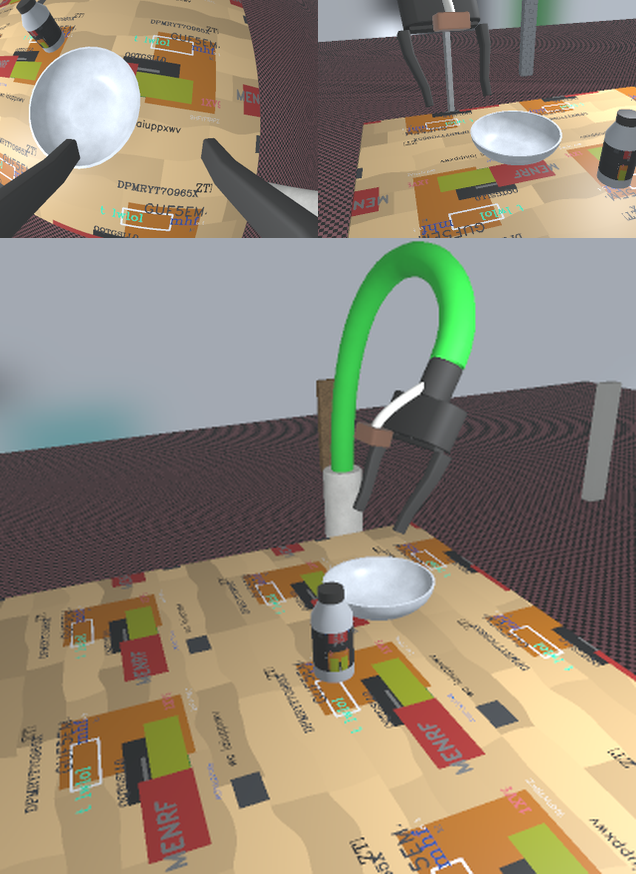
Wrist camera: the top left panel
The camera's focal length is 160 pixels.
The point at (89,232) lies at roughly 17cm from the camera.
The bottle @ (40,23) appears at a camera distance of 15cm.
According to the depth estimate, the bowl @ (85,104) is 20cm from the camera.
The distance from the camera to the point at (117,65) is 19cm.
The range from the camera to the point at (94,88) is 21cm.
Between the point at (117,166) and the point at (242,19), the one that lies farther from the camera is the point at (242,19).
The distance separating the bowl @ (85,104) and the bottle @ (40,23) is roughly 15cm.
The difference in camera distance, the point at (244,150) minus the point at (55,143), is 3cm.
